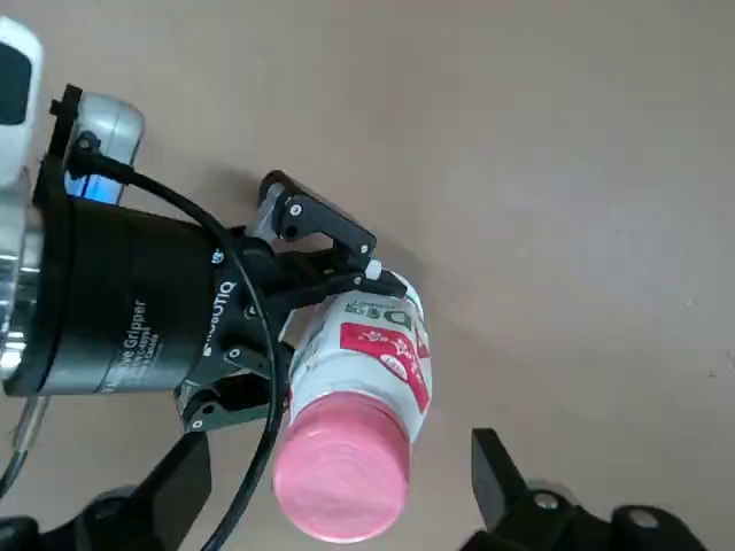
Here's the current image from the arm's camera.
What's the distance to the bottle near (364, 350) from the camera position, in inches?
about 6.5 in
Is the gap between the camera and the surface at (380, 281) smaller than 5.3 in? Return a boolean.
false
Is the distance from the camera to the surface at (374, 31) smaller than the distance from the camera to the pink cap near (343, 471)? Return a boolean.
false
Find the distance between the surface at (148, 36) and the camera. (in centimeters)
about 29.6 cm
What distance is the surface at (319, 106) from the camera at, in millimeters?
about 299 mm
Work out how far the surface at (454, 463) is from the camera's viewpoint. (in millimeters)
about 335 mm
